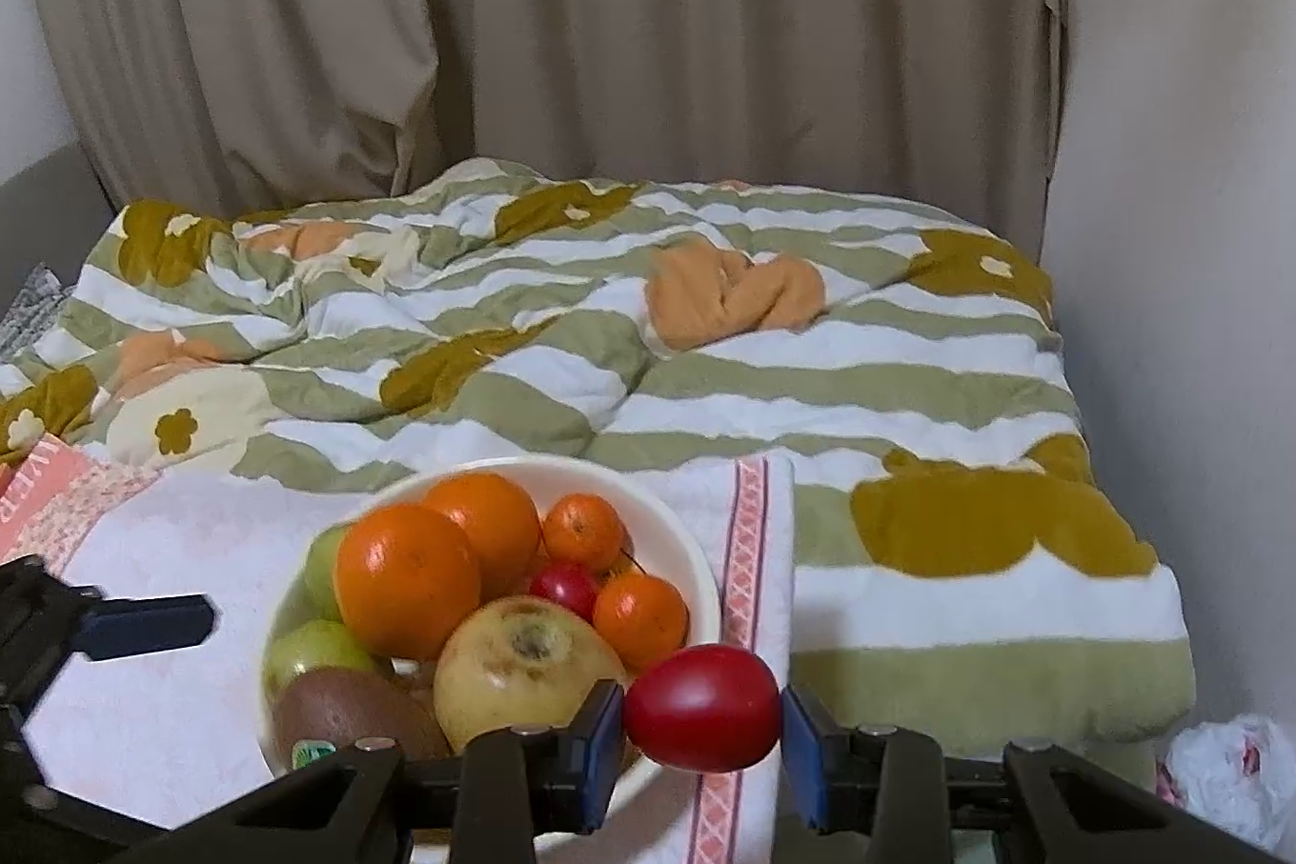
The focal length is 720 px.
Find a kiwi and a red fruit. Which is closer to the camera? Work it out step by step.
Kiwi: pixel (335, 707), depth ≈ 19.9 cm
Red fruit: pixel (706, 711), depth ≈ 13.1 cm
Depths: 13.1 < 19.9
Closer: red fruit
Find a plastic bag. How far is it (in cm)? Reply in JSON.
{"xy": [1230, 775], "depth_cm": 46.7}
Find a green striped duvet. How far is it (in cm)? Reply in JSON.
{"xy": [976, 599], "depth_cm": 42.3}
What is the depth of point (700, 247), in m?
0.86
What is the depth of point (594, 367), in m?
0.72
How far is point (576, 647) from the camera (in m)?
0.23
